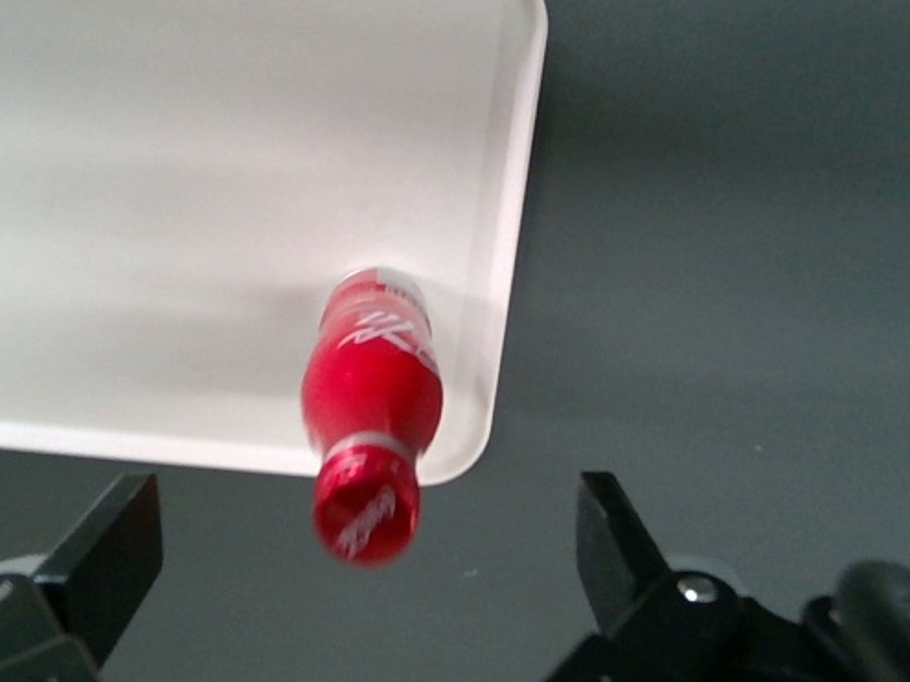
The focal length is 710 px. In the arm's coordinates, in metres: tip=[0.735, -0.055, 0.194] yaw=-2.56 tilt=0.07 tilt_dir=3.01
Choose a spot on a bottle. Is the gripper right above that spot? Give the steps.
Bottle: pixel (370, 414)
Going straight down, the gripper lands at: (362, 436)
Gap right in the picture ≈ 0.002 m
Gap up in the picture ≈ 0.000 m
Picture right, in the arm's axes = (cos(yaw), sin(yaw)) = (cos(-2.56), sin(-2.56)) = (-0.836, -0.549)
Picture up, in the arm's axes = (-sin(yaw), cos(yaw)) = (0.549, -0.836)
Move = gap right * picture right + gap up * picture up = 0.002 * (-0.836, -0.549) + 0.000 * (0.549, -0.836) = (-0.002, -0.001) m
Target = tip + move = (0.735, -0.055) + (-0.002, -0.001) = (0.733, -0.056) m
Distance to move = sqrt((-0.002)^2 + (-0.001)^2) = 0.002 m
Lined up (within 0.02 m)? 0.002 < 0.02, so yes
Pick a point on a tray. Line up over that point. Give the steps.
Tray: pixel (87, 168)
Going straight down, the gripper lands at: (362, 436)
Gap right in the picture ≈ -0.126 m
Gap up in the picture ≈ 0.060 m
Picture right, in the arm's axes = (cos(yaw), sin(yaw)) = (cos(-2.56), sin(-2.56)) = (-0.836, -0.549)
Picture up, in the arm's axes = (-sin(yaw), cos(yaw)) = (0.549, -0.836)
Move = gap right * picture right + gap up * picture up = -0.126 * (-0.836, -0.549) + 0.060 * (0.549, -0.836) = (0.138, 0.019) m
Target = tip + move = (0.735, -0.055) + (0.138, 0.019) = (0.873, -0.036) m
Distance to move = sqrt(0.138^2 + 0.019^2) = 0.139 m
Lined up before the move (within 0.02 m)? 0.139 >= 0.02, so no
